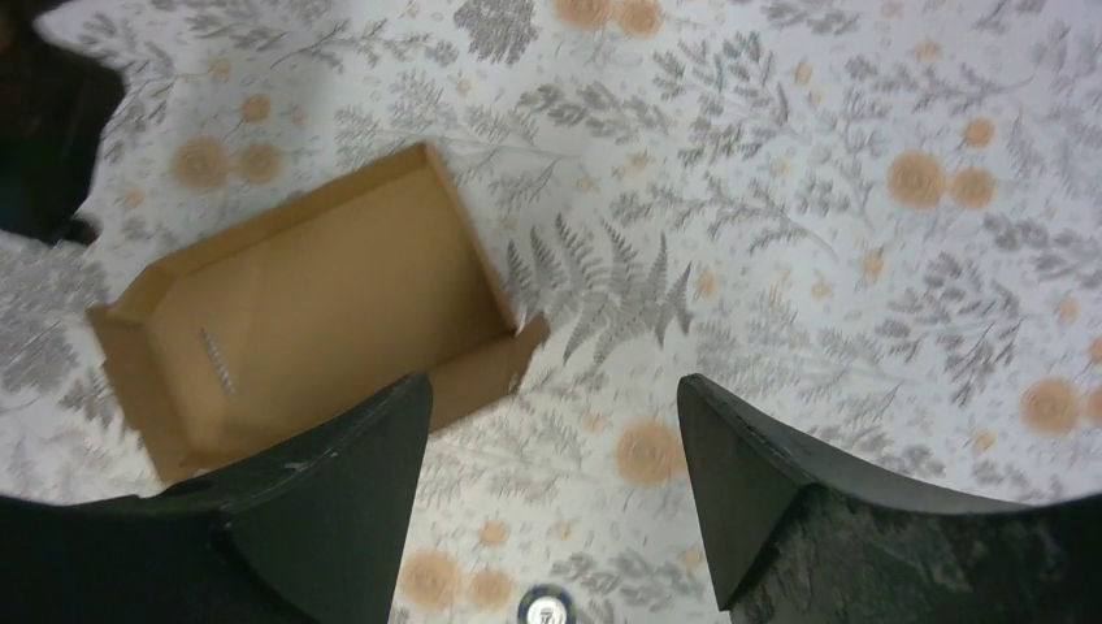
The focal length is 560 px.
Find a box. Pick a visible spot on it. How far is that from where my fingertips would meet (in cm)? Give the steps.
Where the fingertips would meet: pixel (553, 387), depth ≈ 14.9 cm
Box: pixel (338, 295), depth ≈ 38.4 cm
Ahead = object depth - fingertip depth = 38.4 - 14.9 = 23.5 cm
Right of the fingertips ≈ -14.9 cm
Down from the fingertips ≈ -3.4 cm
Distance = √(ahead² + right² + down²) = √(23.5² + (-14.9)² + (-3.4)²) = 28.0 cm
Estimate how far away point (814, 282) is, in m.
0.385
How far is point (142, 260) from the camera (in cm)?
38.5
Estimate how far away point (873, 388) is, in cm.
38.4
